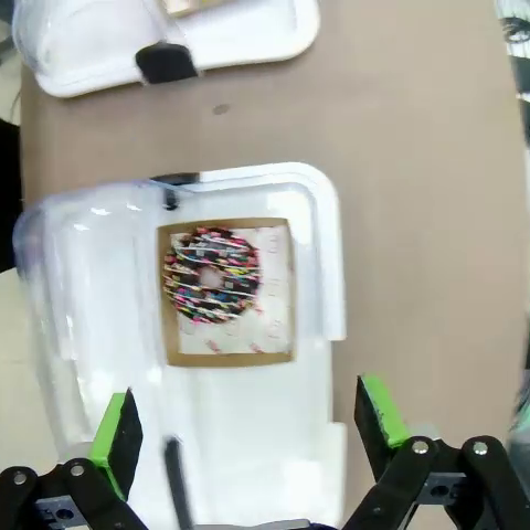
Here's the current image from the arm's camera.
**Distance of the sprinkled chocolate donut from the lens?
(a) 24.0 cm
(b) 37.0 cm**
b

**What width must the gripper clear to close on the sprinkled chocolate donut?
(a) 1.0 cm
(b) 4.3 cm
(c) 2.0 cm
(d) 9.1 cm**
d

